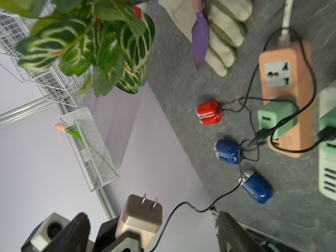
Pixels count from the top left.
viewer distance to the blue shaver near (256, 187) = 409 mm
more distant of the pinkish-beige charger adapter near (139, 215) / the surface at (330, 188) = the surface at (330, 188)
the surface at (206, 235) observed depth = 773 mm
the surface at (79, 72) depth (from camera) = 191 mm
